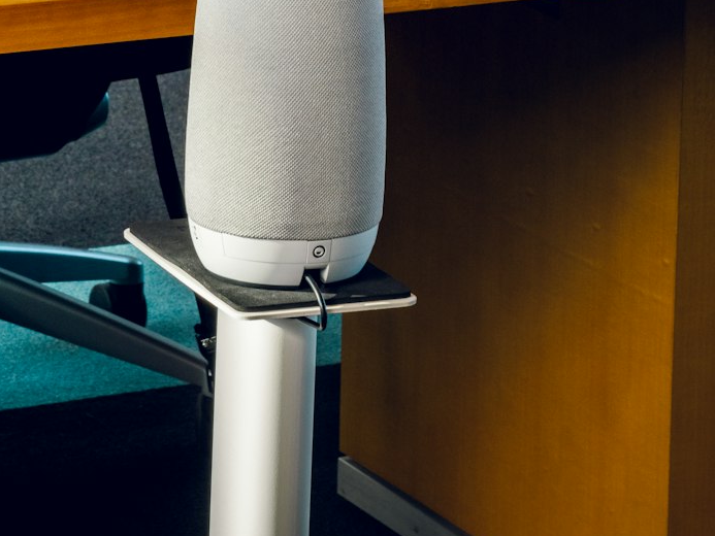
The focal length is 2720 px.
depth of the white plastic base of speaker at [281, 256]
(Unit: cm) Digits only. 164
Depth estimate for the white speaker device, please. (Unit: cm) Digits only. 162
how far away is the point at [585, 408] from the camera in this shot
(Unit: cm) Digits only. 220
the point at [524, 303] further than 400 cm from cam
Yes or no? no
